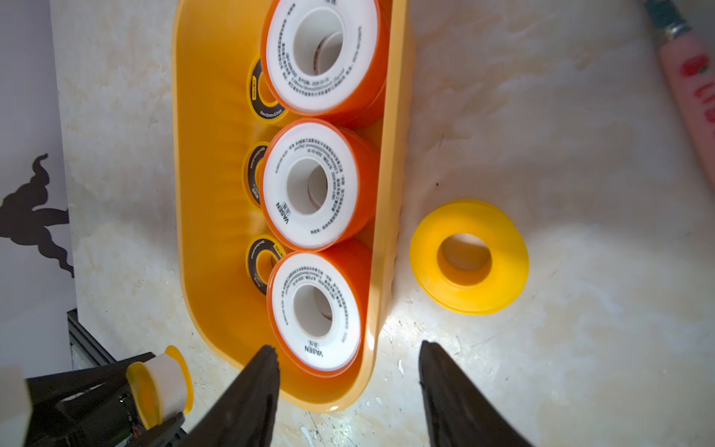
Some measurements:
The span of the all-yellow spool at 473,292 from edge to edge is 0.06 m.
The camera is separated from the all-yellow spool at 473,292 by 0.14 m.
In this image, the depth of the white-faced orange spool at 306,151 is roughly 0.15 m.
